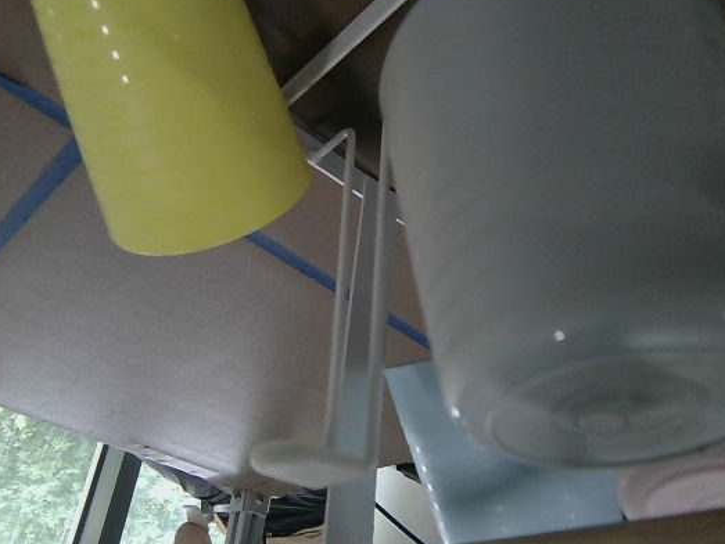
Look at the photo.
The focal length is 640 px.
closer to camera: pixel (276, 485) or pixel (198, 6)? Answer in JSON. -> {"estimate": "pixel (198, 6)"}
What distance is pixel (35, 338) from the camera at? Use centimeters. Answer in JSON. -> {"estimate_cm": 45.6}
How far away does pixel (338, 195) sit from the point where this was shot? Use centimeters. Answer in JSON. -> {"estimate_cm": 30.4}
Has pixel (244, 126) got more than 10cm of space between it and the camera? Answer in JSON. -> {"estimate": true}
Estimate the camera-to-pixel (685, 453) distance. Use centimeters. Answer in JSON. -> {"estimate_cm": 11.4}
